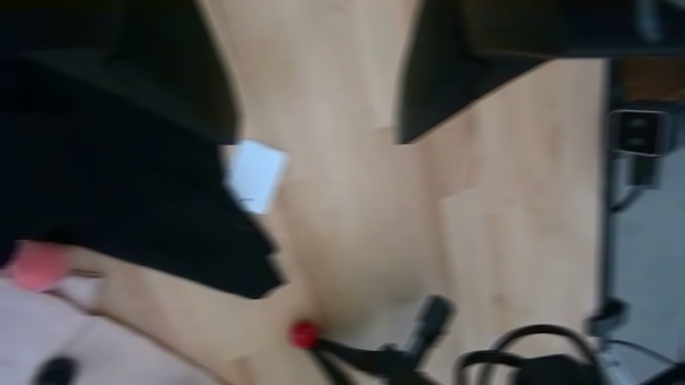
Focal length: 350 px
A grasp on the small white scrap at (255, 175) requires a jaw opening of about 0.036 metres.
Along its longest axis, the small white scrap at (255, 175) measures 0.050 metres.
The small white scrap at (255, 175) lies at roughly 0.265 metres from the camera.
